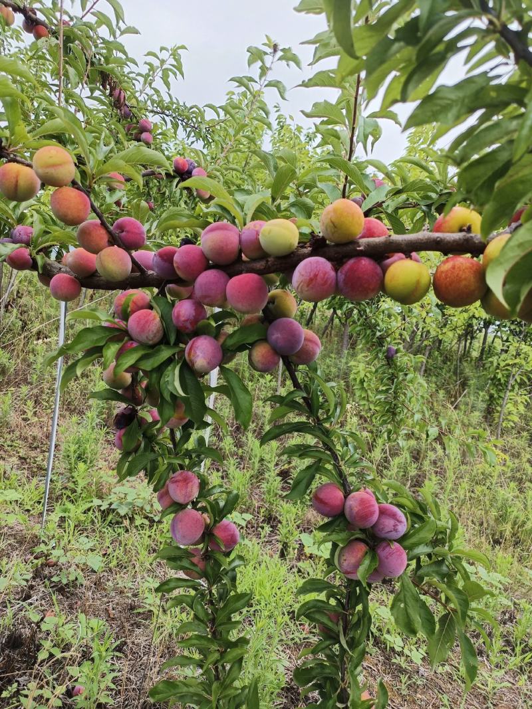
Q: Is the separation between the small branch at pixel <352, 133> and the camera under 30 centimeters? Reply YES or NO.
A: NO.
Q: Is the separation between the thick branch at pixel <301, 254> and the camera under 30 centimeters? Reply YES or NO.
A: NO.
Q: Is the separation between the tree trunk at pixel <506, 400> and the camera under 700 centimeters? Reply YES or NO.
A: YES.
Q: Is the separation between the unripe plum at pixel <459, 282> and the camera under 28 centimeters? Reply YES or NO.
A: NO.
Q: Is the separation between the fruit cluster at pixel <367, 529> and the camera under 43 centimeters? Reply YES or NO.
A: NO.
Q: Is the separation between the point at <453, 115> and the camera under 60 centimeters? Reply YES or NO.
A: YES.
